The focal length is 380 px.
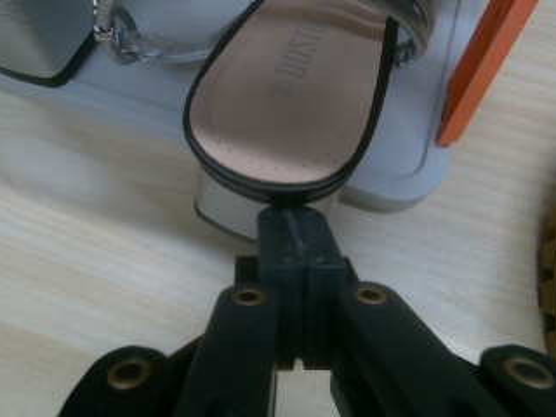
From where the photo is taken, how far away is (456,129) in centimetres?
15.6

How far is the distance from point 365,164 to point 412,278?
0.05 m

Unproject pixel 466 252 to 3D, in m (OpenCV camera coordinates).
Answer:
(0.077, 0.018, 0.161)

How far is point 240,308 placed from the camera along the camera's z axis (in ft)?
0.22

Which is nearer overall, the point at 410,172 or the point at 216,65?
the point at 216,65

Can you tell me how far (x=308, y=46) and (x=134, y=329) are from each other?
0.12 m

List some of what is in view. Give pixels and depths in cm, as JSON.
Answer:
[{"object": "orange post", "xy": [483, 59], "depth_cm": 14.0}]

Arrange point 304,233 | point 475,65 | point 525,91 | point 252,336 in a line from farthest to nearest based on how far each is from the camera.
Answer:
point 525,91 → point 475,65 → point 304,233 → point 252,336

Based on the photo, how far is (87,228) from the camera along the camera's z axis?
15.3 cm

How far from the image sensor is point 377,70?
101 mm

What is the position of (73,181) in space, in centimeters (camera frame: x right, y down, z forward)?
(-9.0, -1.2, 15.9)

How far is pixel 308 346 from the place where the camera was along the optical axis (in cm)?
7.8

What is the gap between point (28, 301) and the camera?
0.14 meters

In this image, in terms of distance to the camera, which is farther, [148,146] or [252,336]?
[148,146]

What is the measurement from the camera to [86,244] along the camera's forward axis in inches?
5.94

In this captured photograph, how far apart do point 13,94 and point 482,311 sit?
0.23 m

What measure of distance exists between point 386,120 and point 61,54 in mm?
142

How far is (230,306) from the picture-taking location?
68 mm
